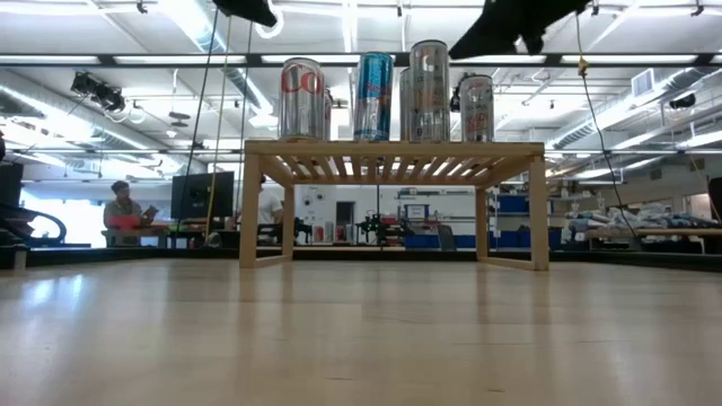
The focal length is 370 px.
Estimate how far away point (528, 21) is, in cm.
43.6
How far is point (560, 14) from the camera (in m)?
0.389
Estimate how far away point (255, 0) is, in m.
0.419
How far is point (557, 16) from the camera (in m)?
0.392
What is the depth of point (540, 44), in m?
0.456
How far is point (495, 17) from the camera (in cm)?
39.6
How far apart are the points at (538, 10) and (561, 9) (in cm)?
2.3
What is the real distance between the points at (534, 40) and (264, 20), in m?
0.347
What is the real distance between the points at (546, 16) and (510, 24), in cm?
6.4
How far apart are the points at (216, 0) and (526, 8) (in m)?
0.347
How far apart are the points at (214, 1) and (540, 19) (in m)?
0.371
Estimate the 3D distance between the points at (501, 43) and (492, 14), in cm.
3.3
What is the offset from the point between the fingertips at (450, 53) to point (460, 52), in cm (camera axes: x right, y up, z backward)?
0.9, -0.5, 1.5
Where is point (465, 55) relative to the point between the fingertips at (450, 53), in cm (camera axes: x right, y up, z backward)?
1.6, -0.6, 0.8
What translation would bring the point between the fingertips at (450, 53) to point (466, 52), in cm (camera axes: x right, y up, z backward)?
1.4, -0.7, 2.0
